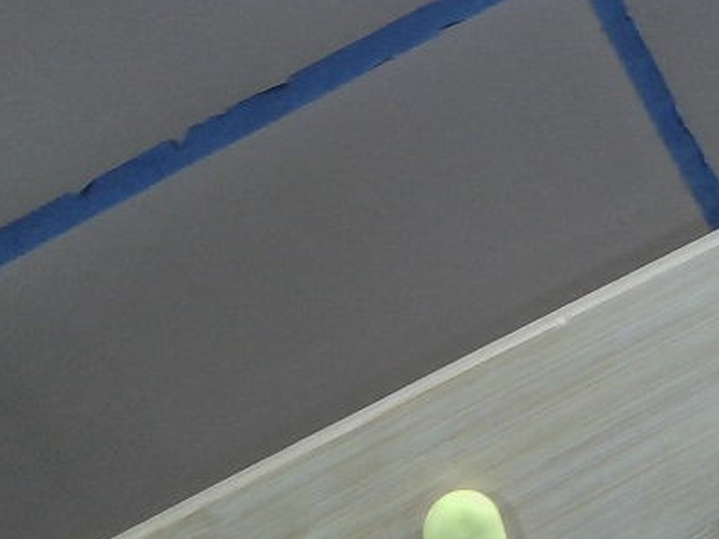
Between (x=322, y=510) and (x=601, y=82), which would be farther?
(x=601, y=82)

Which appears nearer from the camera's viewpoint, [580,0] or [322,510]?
[322,510]

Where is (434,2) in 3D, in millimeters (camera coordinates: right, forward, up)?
(23, 258, 82)

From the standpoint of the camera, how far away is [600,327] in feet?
0.784

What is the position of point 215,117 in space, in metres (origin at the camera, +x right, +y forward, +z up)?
(-0.043, 0.257, 0.045)

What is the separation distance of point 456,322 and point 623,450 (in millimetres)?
61

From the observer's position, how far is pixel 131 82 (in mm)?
257

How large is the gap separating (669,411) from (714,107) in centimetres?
9.6

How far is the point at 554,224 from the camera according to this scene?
0.255 m

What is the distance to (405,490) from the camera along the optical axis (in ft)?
0.778

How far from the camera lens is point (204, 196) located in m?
0.256

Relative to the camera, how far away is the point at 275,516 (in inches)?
9.33

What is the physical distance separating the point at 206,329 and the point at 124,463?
0.149 ft

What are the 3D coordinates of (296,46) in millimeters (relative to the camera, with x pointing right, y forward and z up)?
(-19, 257, 67)

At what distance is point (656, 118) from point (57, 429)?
0.665 feet

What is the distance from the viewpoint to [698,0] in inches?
10.16

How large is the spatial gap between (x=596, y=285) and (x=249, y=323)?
0.106 m

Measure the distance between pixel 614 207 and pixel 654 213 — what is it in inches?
0.50

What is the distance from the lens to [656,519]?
9.32 inches

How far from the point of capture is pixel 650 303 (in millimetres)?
239
